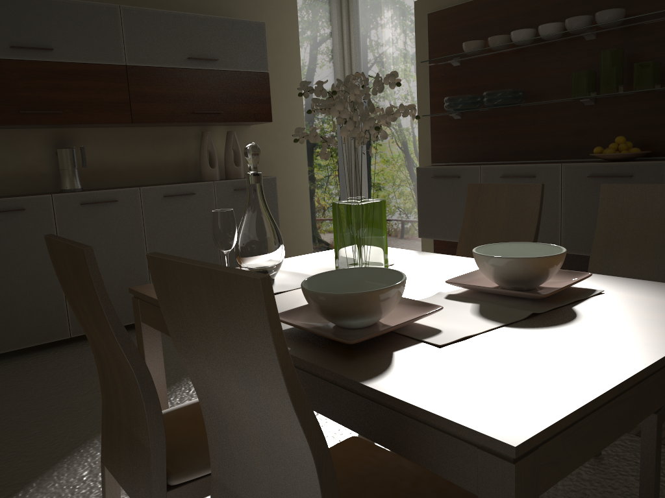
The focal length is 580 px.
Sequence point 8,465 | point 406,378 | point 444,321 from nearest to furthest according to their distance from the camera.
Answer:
point 406,378
point 444,321
point 8,465

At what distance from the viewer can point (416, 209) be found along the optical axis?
5.29 metres

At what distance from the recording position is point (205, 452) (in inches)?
54.8

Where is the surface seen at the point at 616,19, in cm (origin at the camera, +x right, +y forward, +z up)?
(167, 338, 135)

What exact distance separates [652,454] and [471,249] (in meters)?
1.06

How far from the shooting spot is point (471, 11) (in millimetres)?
4346

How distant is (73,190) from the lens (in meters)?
3.89

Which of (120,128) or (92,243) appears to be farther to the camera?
(120,128)

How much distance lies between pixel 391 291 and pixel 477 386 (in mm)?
310

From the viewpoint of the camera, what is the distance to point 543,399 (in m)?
0.87

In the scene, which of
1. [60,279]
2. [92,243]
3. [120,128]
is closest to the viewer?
[60,279]

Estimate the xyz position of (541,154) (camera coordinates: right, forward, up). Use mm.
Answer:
(1478, 4064, 667)

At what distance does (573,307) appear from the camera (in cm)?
135

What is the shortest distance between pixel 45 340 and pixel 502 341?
3477 millimetres

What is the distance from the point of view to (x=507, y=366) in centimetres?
101

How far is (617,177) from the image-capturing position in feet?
11.0

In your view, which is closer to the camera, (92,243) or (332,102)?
(332,102)

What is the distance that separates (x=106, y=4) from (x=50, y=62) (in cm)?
56

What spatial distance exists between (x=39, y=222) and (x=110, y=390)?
265 cm

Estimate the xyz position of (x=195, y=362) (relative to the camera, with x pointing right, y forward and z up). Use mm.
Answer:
(-246, 1036, -204)

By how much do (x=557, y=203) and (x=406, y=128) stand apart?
1.94m

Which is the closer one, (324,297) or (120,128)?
(324,297)

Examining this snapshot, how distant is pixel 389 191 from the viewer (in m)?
5.53
